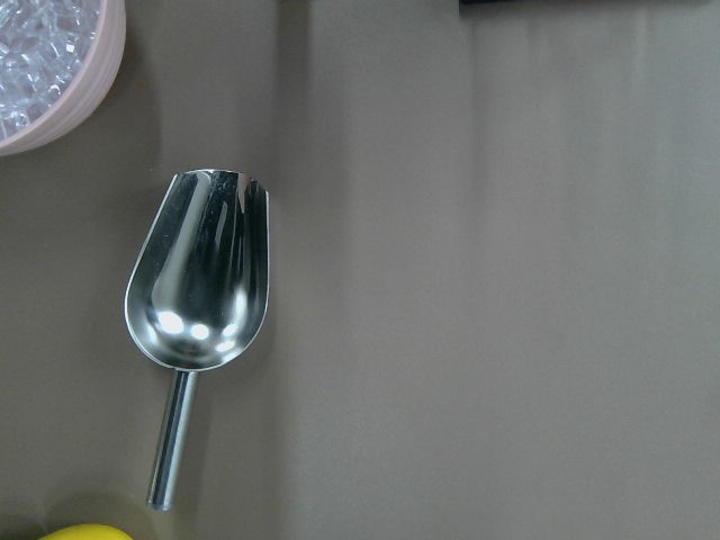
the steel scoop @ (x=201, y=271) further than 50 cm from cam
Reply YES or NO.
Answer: NO
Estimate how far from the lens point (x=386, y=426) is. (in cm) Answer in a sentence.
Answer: The depth of point (x=386, y=426) is 40.5 cm.
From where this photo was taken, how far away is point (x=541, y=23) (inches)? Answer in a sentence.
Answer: Point (x=541, y=23) has a depth from the camera of 15.5 in.
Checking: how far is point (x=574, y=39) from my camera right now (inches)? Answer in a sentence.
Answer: The camera sees point (x=574, y=39) at a depth of 15.5 in.
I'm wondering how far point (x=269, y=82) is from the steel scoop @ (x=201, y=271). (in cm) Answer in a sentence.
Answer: The estimated distance from point (x=269, y=82) to the steel scoop @ (x=201, y=271) is 15.2 cm.
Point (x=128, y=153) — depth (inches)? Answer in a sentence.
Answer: From where the picture was taken, point (x=128, y=153) is about 15.6 in away.
